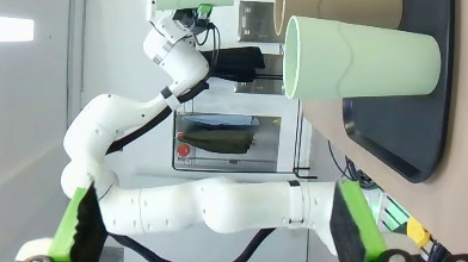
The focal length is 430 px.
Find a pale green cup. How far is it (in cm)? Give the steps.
Location: (337, 60)
Edge pixels: (361, 25), (361, 97)
Size in the image = 97 - 25 = 72 px
Actual size ≈ 7.3 cm
Distance = focal length · actual size / size in the image = 430 · 7.3 / 72 = 43.6 cm
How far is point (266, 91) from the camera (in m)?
4.213
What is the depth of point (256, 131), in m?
4.250
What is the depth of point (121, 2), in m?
4.470
